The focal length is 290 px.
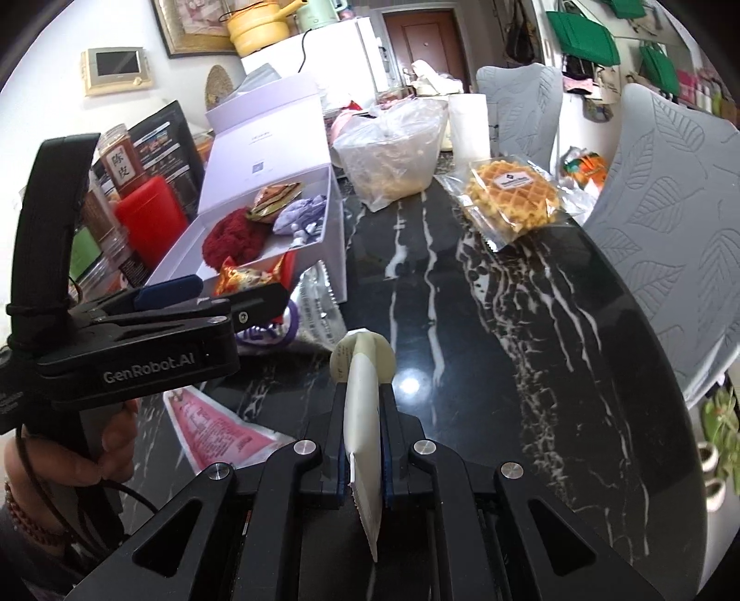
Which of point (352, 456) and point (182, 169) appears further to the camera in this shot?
point (182, 169)

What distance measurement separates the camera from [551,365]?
0.15m

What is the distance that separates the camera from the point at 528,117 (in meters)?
0.43

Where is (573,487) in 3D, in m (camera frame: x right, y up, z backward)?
(0.107, -0.088, -0.096)

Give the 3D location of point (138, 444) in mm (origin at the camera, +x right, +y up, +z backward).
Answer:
(-198, -113, -173)

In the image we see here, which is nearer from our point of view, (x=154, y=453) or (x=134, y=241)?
(x=154, y=453)

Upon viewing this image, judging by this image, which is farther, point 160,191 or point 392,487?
point 160,191

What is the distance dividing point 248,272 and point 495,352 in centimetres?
16.9

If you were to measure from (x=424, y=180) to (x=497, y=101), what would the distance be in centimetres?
55.4

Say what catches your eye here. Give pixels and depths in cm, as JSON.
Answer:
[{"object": "black marble table", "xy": [509, 347], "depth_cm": 16.6}, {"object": "cream tube", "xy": [366, 365], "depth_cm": 10.8}, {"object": "bag-wrapped bowl", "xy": [393, 157], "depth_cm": 29.0}, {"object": "bagged waffle", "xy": [514, 194], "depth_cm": 20.6}, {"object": "pink sachet", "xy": [218, 430], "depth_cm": 16.1}, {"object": "white roll", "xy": [470, 125], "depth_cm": 26.8}]

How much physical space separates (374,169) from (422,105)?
0.12 meters

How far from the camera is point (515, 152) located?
0.50m

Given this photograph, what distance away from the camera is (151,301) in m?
0.16

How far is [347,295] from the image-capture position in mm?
239

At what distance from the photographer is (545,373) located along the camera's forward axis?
0.15m

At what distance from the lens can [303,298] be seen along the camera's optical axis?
0.19 meters

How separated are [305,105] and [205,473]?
21.41 inches

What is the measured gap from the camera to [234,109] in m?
0.40
